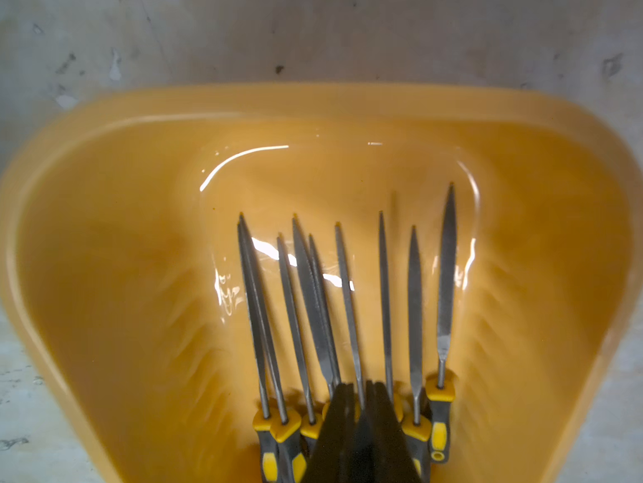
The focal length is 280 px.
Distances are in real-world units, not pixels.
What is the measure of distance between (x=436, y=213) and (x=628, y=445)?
0.260m

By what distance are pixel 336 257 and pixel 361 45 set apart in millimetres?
84

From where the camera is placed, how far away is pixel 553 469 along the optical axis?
105 millimetres

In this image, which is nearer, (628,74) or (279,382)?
(628,74)

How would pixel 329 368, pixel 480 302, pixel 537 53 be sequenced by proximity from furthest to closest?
pixel 329 368 > pixel 480 302 > pixel 537 53

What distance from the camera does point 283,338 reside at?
15.8 cm

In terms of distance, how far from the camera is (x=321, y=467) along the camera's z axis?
0.218 feet

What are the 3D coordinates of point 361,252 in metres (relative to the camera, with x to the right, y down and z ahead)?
(0.021, 0.005, 0.137)

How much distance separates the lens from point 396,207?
0.127 m

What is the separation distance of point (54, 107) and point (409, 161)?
0.142 meters

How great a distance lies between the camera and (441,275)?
5.47 inches

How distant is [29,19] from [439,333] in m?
0.210

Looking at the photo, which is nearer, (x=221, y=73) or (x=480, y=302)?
(x=221, y=73)

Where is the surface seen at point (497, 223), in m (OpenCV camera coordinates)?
(0.084, -0.008, 0.126)

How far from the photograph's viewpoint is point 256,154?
0.122m

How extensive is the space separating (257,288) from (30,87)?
0.112 meters

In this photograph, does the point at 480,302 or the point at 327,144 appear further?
the point at 480,302

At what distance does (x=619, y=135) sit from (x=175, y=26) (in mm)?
188

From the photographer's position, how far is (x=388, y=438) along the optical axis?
63 millimetres

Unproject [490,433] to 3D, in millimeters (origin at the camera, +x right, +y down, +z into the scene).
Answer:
(89, 94, 139)

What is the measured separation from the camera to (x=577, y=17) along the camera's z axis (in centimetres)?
9.7

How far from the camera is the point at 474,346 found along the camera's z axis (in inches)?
5.89

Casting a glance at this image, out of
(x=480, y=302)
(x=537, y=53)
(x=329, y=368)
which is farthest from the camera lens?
(x=329, y=368)
